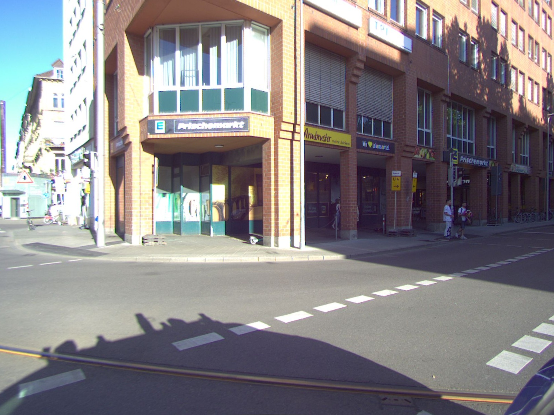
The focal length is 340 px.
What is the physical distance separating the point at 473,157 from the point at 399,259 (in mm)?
14162

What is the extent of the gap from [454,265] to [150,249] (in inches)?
348

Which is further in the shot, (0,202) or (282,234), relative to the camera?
(0,202)

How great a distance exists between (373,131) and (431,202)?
245 inches

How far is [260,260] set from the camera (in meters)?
9.63

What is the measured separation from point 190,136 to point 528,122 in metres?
27.5

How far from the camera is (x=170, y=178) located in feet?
50.6

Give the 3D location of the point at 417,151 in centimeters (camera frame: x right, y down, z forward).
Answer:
(711, -273, 1758)

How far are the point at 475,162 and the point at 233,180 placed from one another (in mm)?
15173

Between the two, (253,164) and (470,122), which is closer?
(253,164)

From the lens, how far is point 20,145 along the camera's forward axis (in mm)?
77872

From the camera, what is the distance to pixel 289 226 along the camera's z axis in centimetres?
1194

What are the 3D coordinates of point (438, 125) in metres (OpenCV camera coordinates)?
(8.84, -4.32, 18.91)

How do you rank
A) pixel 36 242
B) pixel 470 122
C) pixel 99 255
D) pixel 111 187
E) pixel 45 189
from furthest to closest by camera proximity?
pixel 45 189 > pixel 470 122 > pixel 111 187 > pixel 36 242 > pixel 99 255

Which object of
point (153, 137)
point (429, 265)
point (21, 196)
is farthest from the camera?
point (21, 196)

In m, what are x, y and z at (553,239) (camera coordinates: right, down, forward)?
(11.53, 1.28, 14.57)

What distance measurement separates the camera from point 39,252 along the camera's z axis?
36.8ft

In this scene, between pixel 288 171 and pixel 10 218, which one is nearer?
pixel 288 171

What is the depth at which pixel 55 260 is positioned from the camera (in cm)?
958

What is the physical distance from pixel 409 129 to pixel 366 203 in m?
6.23

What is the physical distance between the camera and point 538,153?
29.3 meters

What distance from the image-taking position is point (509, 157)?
24.4 metres

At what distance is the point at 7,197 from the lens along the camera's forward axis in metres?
33.6
